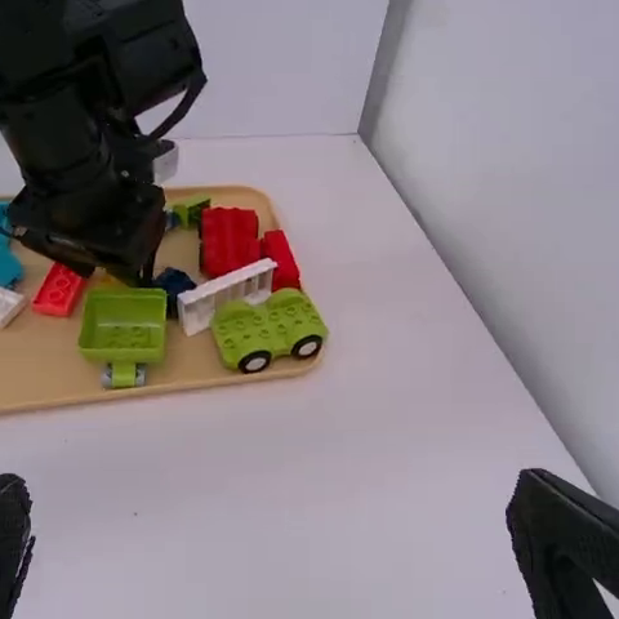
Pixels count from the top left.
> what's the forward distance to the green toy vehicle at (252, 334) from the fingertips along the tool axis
12.1 inches
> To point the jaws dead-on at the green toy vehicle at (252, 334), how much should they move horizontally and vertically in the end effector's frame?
left: 0.7 inches, down: 5.1 inches
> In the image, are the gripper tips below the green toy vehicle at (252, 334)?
yes
